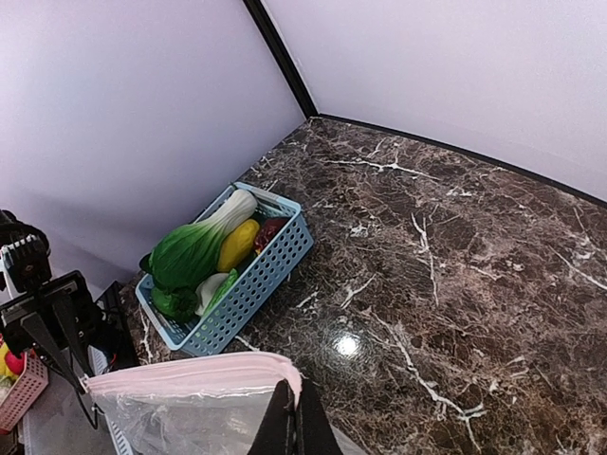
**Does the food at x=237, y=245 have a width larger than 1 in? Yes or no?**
yes

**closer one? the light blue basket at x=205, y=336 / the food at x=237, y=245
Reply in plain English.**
The light blue basket is nearer.

